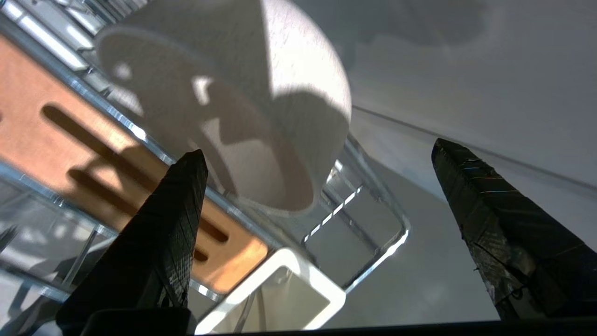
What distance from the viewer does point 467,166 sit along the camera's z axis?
0.370 feet

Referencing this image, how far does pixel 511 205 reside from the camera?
9.2 cm

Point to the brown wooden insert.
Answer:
(93,158)

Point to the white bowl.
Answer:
[260,121]

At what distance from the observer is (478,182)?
104 mm

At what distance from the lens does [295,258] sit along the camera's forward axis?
0.229 m
